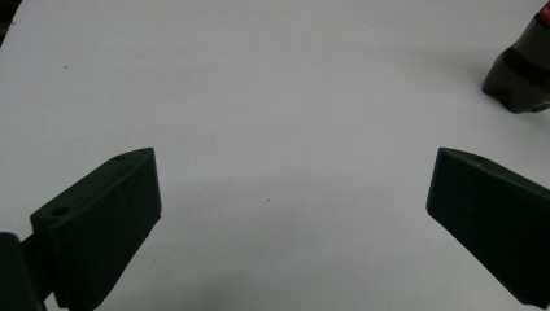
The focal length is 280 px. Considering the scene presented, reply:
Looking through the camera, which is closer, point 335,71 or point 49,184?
point 49,184

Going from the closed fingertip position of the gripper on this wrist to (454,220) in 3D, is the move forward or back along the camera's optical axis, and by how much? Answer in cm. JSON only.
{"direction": "back", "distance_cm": 3.0}

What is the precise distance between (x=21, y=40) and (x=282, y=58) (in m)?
0.178

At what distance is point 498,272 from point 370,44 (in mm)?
245

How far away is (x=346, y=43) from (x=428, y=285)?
0.695 feet

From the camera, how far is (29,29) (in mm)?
191

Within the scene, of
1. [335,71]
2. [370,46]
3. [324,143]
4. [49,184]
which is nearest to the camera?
[49,184]

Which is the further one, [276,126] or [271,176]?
[276,126]

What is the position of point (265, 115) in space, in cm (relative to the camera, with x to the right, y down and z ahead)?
(-0.7, -2.6, 18.5)

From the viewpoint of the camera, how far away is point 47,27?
0.196m

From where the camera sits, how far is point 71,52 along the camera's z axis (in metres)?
0.186

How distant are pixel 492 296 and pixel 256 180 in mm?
132

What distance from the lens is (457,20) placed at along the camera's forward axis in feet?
1.155

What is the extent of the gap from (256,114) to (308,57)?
86 millimetres

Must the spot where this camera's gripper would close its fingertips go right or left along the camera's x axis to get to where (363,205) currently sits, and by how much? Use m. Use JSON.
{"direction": "right", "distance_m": 0.040}

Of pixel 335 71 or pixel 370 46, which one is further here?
pixel 370 46

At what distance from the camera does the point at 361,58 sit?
25.2 centimetres

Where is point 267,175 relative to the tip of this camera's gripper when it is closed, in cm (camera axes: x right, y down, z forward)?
(-1.4, 0.4, 4.4)

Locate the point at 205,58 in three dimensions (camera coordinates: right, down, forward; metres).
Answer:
(-0.052, -0.072, 0.210)

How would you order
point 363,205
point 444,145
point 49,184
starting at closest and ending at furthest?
point 49,184 < point 363,205 < point 444,145

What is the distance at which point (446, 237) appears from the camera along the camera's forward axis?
155mm

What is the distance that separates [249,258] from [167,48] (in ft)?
0.541

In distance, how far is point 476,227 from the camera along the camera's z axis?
0.253 feet

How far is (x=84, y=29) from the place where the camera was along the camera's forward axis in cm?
20.3

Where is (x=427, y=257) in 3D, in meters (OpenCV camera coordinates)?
(0.079, 0.053, 0.145)

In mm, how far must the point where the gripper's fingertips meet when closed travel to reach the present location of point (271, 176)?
45

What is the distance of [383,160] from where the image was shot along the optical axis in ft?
0.595
